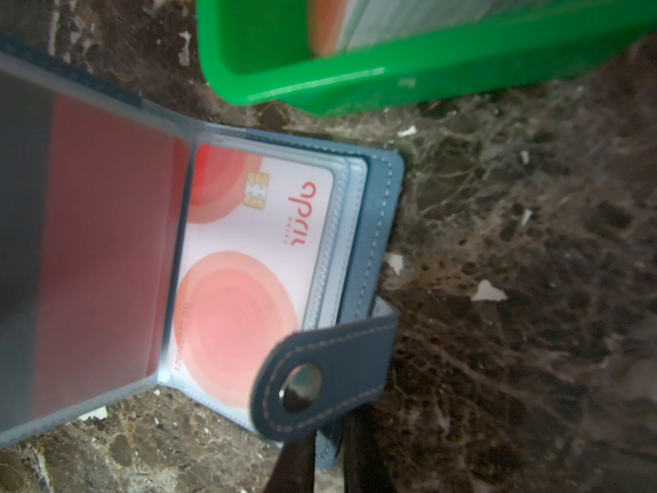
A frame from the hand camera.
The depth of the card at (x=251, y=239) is 9.3 centimetres.
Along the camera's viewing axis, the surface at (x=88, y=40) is 13.2 centimetres out.
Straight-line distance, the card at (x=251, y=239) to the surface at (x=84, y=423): 15.7 centimetres.
